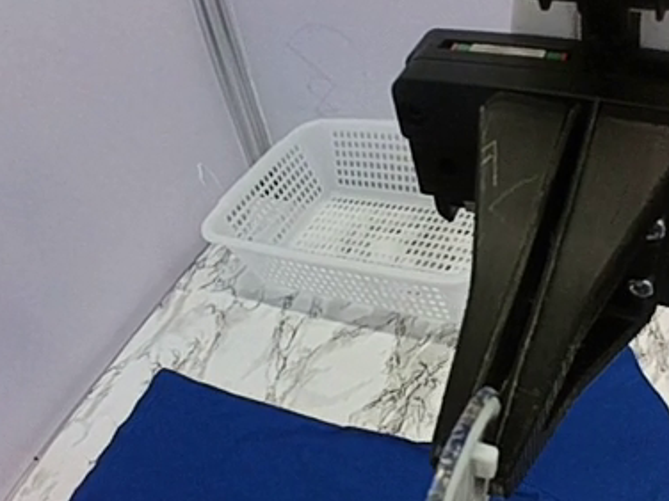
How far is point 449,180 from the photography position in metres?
0.167

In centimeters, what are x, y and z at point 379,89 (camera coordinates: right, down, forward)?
(5.6, -20.8, 75.9)

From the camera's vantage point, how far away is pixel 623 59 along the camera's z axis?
0.123m

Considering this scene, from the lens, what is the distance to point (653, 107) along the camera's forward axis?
10.9cm

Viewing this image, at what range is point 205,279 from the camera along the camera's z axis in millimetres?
786

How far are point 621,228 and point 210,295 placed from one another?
0.694 metres

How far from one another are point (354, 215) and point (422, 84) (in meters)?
0.671

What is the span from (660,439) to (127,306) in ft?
2.078

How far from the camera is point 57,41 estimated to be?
0.599 metres

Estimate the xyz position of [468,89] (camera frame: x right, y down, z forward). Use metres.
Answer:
(0.030, -0.037, 0.132)

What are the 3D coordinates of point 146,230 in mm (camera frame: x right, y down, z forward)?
(-248, -26, 767)

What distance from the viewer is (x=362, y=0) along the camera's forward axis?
2.238ft

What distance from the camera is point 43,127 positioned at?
1.995ft

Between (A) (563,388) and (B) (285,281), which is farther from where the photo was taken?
(B) (285,281)

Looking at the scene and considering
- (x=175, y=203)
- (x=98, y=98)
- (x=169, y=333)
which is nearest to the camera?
(x=98, y=98)

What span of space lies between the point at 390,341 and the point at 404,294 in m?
0.064

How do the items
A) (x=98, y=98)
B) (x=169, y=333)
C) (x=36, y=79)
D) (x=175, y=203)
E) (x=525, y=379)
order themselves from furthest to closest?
(x=175, y=203), (x=169, y=333), (x=98, y=98), (x=36, y=79), (x=525, y=379)

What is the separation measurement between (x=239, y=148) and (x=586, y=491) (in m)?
0.680

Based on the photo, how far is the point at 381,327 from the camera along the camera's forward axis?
2.115 ft

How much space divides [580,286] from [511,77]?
53 millimetres

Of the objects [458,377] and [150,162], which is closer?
[458,377]

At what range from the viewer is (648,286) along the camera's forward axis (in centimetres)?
12.9

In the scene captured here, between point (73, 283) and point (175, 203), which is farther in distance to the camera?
point (175, 203)
